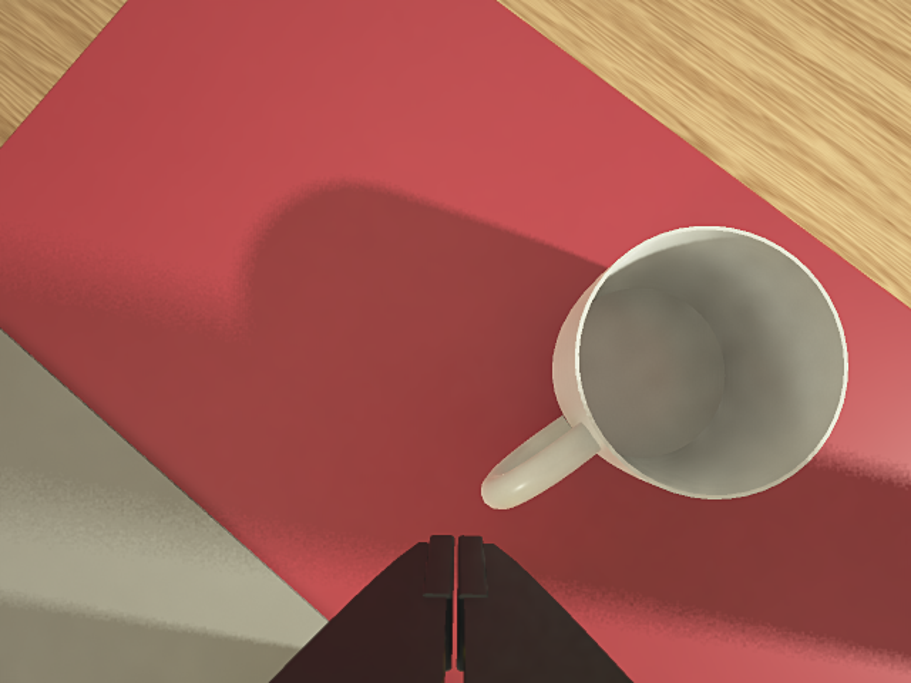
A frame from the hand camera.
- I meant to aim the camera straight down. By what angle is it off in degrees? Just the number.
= 5
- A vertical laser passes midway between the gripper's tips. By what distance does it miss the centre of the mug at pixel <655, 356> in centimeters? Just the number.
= 8.3
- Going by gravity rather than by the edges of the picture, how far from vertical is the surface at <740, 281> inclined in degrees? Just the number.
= 2
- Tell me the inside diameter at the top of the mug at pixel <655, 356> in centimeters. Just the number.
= 7.1
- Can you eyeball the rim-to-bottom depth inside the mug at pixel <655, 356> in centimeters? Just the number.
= 7.1
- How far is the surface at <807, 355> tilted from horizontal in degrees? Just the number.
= 89
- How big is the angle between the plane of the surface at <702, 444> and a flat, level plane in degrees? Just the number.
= 81
